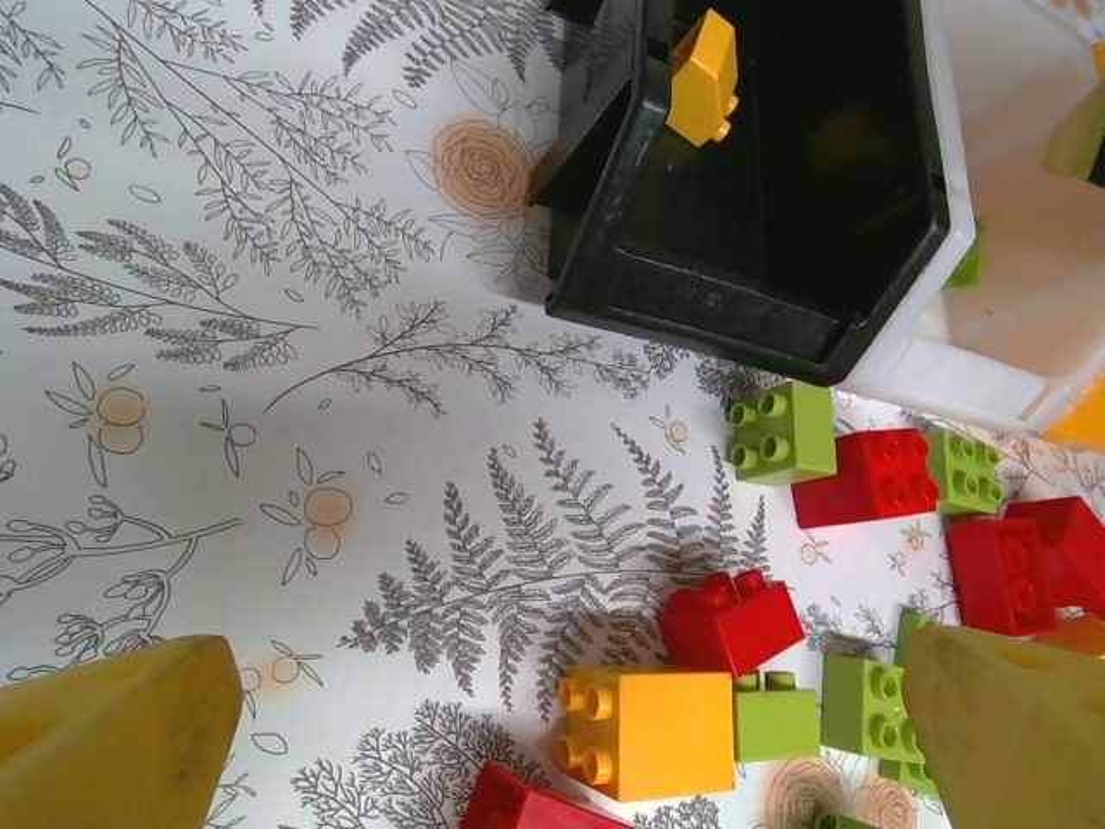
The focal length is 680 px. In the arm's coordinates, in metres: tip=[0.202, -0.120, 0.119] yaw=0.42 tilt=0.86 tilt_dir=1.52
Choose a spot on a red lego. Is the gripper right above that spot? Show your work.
Red lego: at (731, 619)
Where the gripper would land: (388, 639)
Offset right in the picture ≈ 0.095 m
Offset up in the picture ≈ 0.005 m
Picture right, in the arm's axes = (cos(yaw), sin(yaw)) = (cos(0.42), sin(0.42)) = (0.913, 0.408)
Picture up, in the arm's axes = (-sin(yaw), cos(yaw)) = (-0.408, 0.913)
Move = offset right × picture right + offset up × picture up = 0.095 × (0.913, 0.408) + 0.005 × (-0.408, 0.913) = (0.085, 0.043) m
New position = tip + move = (0.202, -0.120) + (0.085, 0.043) = (0.287, -0.077) m
Distance to move = √(0.085² + 0.043²) = 0.095 m
Lined up (within 0.02 m)? 0.095 ≥ 0.02, so no
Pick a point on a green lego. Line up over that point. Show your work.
Green lego: at (782, 430)
Where the gripper would land: (388, 639)
Offset right in the picture ≈ 0.127 m
Offset up in the picture ≈ 0.067 m
Picture right, in the arm's axes = (cos(yaw), sin(yaw)) = (cos(0.42), sin(0.42)) = (0.913, 0.408)
Picture up, in the arm's axes = (-sin(yaw), cos(yaw)) = (-0.408, 0.913)
Move = offset right × picture right + offset up × picture up = 0.127 × (0.913, 0.408) + 0.067 × (-0.408, 0.913) = (0.089, 0.113) m
New position = tip + move = (0.202, -0.120) + (0.089, 0.113) = (0.291, -0.007) m
Distance to move = √(0.089² + 0.113²) = 0.144 m
Already lined up (within 0.02 m)? 0.144 ≥ 0.02, so no
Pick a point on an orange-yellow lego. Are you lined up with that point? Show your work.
Orange-yellow lego: at (665, 733)
Where the gripper would land: (388, 639)
Offset right in the picture ≈ 0.070 m
Offset up in the picture ≈ -0.026 m
Picture right, in the arm's axes = (cos(yaw), sin(yaw)) = (cos(0.42), sin(0.42)) = (0.913, 0.408)
Picture up, in the arm's axes = (-sin(yaw), cos(yaw)) = (-0.408, 0.913)
Move = offset right × picture right + offset up × picture up = 0.070 × (0.913, 0.408) + (-0.026) × (-0.408, 0.913) = (0.075, 0.005) m
New position = tip + move = (0.202, -0.120) + (0.075, 0.005) = (0.277, -0.115) m
Distance to move = √(0.075² + 0.005²) = 0.075 m
Lined up (within 0.02 m)? 0.075 ≥ 0.02, so no
